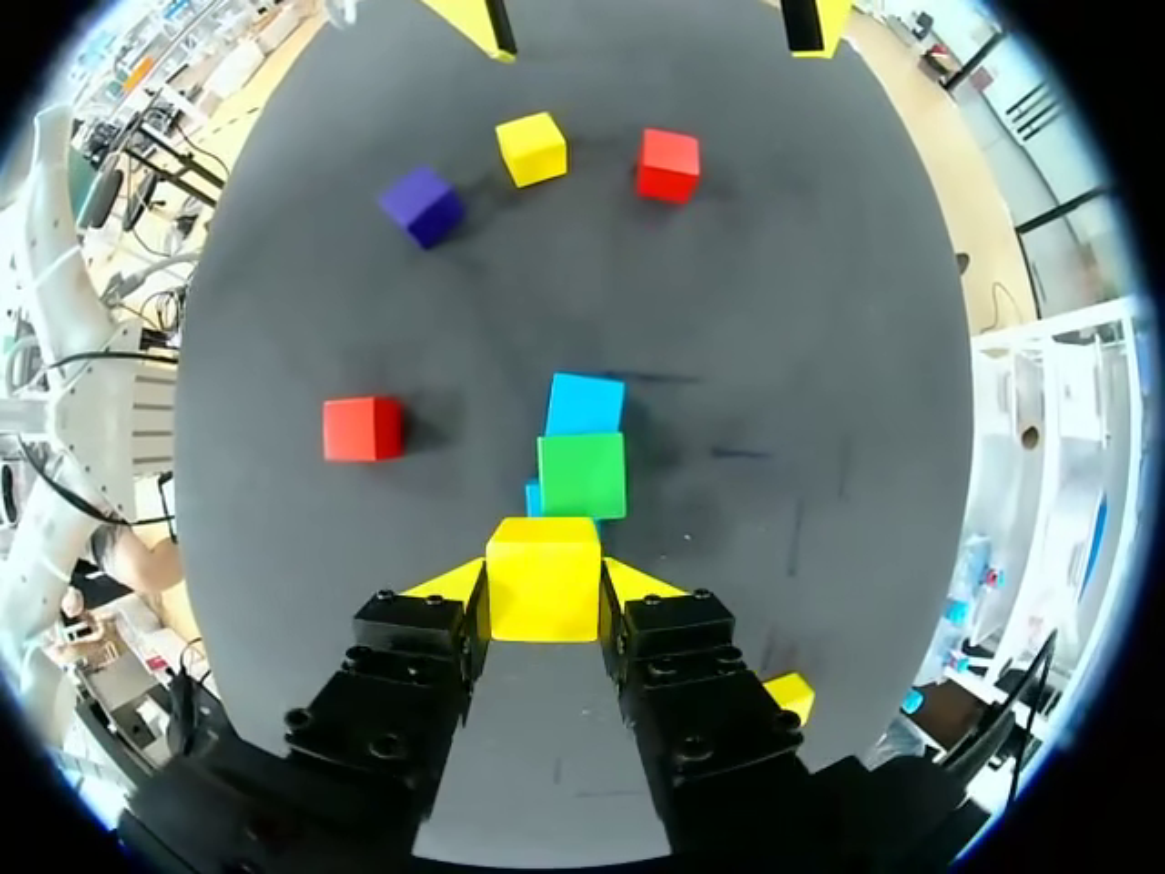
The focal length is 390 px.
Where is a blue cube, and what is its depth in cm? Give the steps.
Pixel: (585, 401)
Endpoints: (549, 404), (620, 412)
Apparent span = √((620 - 549)² + (412 - 404)²) = 71 px
True span ≈ 3.0 cm
Distance from the camera = focal length × true span / apparent span = 390 × 3.0 / 71 = 16.5 cm
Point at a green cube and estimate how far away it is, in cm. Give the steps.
Pixel: (579, 465)
Endpoints: (539, 479), (624, 474)
Apparent span = √((624 - 539)² + (479 - 474)²) = 85 px
True span ≈ 2.9 cm
Distance from the camera = focal length × true span / apparent span = 390 × 2.9 / 85 = 13.3 cm
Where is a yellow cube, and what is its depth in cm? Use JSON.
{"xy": [532, 141], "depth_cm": 16.1}
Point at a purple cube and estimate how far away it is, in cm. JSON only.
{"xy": [423, 201], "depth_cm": 16.2}
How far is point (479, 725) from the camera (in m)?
0.190
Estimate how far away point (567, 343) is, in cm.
19.0
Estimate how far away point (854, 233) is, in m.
0.184
